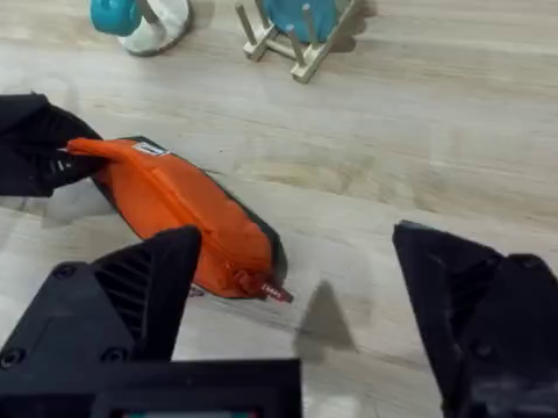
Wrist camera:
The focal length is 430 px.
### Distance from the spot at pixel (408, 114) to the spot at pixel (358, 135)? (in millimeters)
That's roughly 53 millimeters.

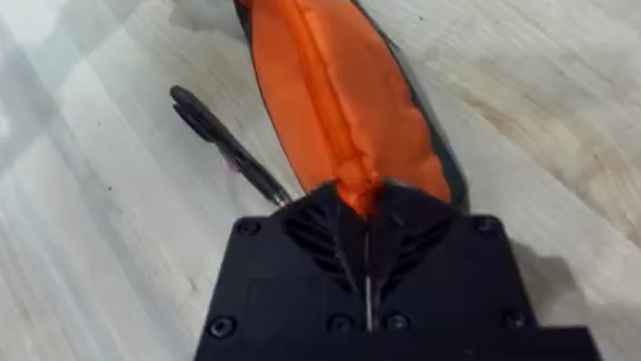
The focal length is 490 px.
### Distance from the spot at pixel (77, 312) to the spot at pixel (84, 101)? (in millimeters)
That's roughly 172 millimeters.

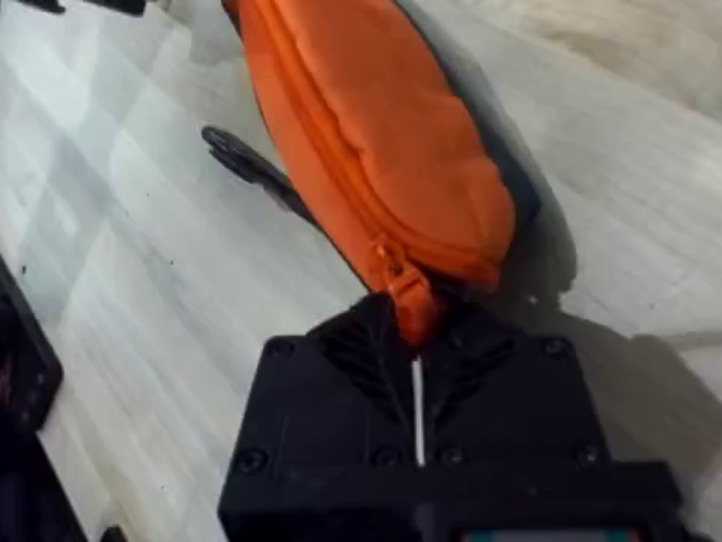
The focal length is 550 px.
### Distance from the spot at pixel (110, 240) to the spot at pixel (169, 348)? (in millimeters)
That's roughly 112 millimeters.

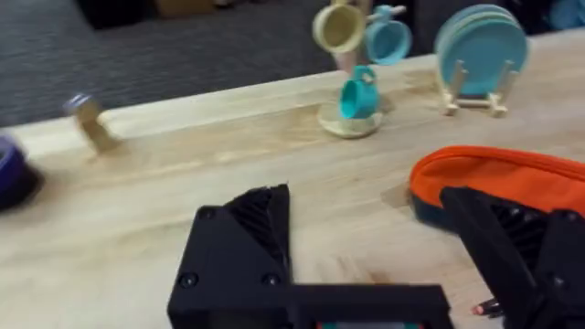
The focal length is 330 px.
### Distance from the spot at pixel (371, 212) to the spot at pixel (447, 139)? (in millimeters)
That's roughly 176 millimeters.

